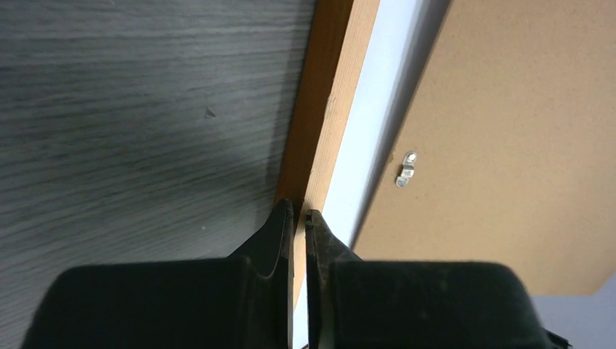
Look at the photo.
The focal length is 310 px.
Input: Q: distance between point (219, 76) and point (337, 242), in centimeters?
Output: 7.3
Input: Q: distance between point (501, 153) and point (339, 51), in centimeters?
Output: 12.8
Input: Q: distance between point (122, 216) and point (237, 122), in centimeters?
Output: 5.5
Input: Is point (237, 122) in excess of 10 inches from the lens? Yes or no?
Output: no
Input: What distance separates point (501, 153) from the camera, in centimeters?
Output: 18.6
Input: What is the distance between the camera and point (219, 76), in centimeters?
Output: 11.5
